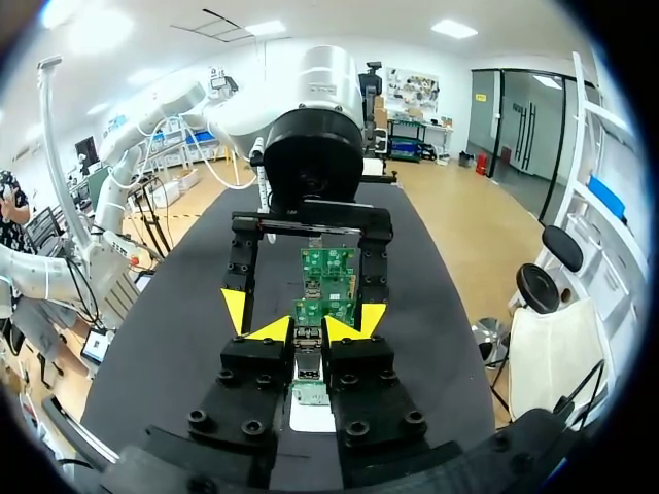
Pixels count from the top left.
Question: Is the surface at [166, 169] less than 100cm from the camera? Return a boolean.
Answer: False

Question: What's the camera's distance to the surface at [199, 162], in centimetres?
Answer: 422.0cm

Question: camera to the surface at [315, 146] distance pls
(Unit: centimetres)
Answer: 11.9cm

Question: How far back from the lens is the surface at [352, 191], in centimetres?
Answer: 16.1cm

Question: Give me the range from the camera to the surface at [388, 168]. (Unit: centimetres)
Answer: 320.3cm

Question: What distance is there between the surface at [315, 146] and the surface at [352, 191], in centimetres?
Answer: 5.4cm

